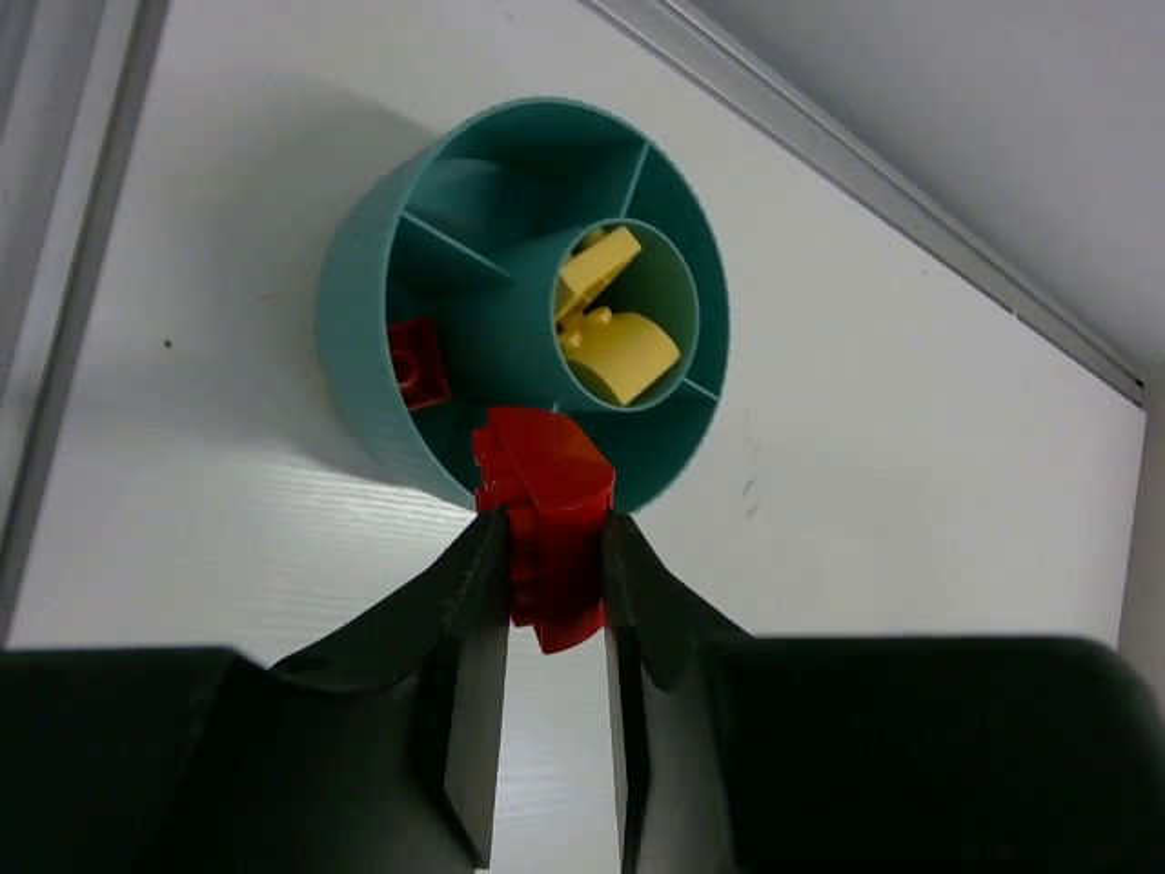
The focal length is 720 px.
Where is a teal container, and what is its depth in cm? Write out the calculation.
Location: (568, 159)
Endpoints: (319, 295), (727, 309)
Apparent span = √((727 - 319)² + (309 - 295)²) = 408 px
Real span ≈ 15.7 cm
Depth = focal length × real span / apparent span = 720 × 15.7 / 408 = 27.7 cm
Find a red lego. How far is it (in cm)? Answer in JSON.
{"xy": [543, 472], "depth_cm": 14.8}
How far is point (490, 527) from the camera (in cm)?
13.1
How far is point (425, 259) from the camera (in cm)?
23.6
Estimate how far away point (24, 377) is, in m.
0.230
